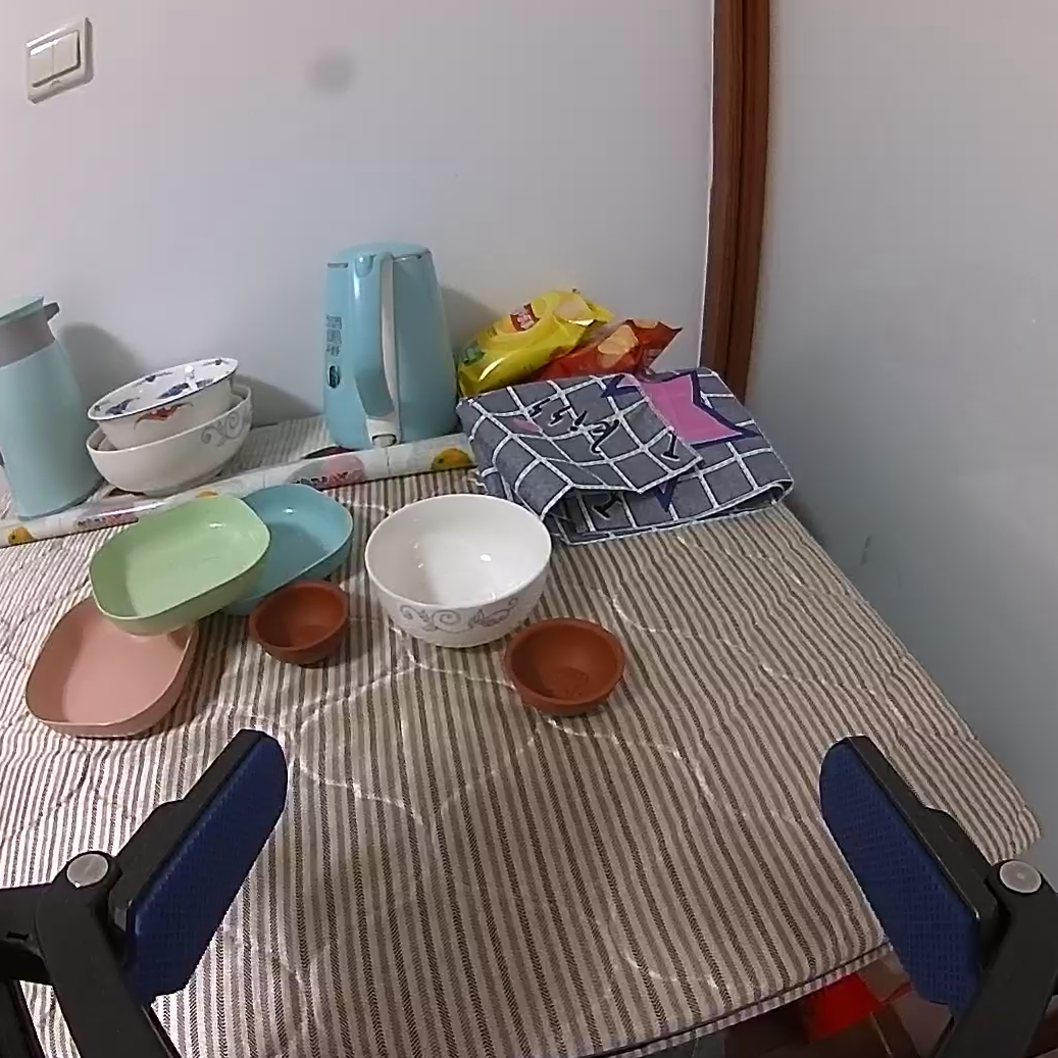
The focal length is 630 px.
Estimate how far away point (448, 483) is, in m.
0.58
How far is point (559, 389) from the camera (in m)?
0.57
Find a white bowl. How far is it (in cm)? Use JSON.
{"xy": [459, 564], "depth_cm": 44.9}
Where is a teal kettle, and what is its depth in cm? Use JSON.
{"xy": [391, 375], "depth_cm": 56.1}
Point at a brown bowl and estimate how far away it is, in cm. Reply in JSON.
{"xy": [567, 665], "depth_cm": 39.0}
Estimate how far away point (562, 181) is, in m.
0.64
